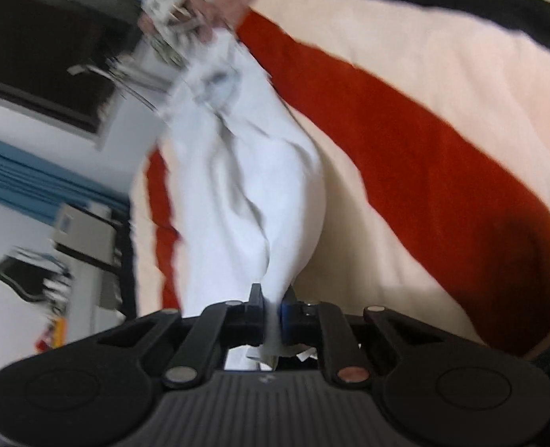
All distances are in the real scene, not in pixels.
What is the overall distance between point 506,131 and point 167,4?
1.271 meters

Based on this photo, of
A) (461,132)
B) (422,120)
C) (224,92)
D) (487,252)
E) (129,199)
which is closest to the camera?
(487,252)

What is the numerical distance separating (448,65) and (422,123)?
0.059 metres

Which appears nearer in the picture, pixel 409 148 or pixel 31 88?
pixel 409 148

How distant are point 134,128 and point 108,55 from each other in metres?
0.529

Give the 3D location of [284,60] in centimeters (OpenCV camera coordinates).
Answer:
(1.5, -23.4, 37.9)

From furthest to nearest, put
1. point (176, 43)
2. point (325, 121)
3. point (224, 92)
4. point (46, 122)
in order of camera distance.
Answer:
1. point (46, 122)
2. point (176, 43)
3. point (224, 92)
4. point (325, 121)

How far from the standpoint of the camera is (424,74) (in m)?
0.197

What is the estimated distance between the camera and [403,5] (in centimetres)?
24.1

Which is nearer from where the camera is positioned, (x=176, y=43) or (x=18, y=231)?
(x=176, y=43)

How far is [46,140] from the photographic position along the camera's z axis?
1.474 meters

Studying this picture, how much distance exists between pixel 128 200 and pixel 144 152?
0.384m

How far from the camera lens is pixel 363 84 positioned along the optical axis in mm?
253

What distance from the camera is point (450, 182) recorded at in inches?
6.51

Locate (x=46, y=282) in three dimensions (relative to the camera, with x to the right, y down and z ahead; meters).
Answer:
(-1.342, 0.357, 1.331)

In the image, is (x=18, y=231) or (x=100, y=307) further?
(x=18, y=231)

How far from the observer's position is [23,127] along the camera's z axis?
1340 mm

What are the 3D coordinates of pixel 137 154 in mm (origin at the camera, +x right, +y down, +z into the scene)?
(-918, -458, 1783)

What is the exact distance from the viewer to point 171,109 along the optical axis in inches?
23.62

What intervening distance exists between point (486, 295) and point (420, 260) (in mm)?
51

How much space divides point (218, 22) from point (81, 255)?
1221 mm

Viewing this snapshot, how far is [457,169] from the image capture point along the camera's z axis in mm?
163

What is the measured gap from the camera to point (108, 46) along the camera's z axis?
4.457 ft
